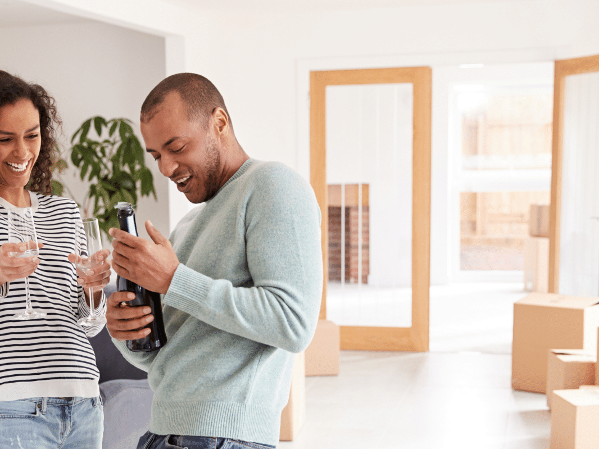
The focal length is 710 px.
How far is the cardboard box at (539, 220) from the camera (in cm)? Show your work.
Edge pixels: (539, 204), (538, 236)
True span ~ 34.0 cm
Apparent span = sqrt((539 - 538)**2 + (236 - 204)**2) = 32 px
Depth = focal length * true span / apparent span = 710 * 34.0 / 32 = 754.4 cm
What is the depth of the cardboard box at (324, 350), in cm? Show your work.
Edge pixels: (322, 319), (322, 375)
True span ~ 35.8 cm
Apparent span = 375 - 319 = 56 px
Depth = focal length * true span / apparent span = 710 * 35.8 / 56 = 453.9 cm
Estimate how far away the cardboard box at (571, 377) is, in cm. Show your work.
Edge pixels: (550, 349), (549, 409)
True span ~ 29.9 cm
Apparent span = sqrt((550 - 549)**2 + (409 - 349)**2) = 60 px
Depth = focal length * true span / apparent span = 710 * 29.9 / 60 = 353.8 cm
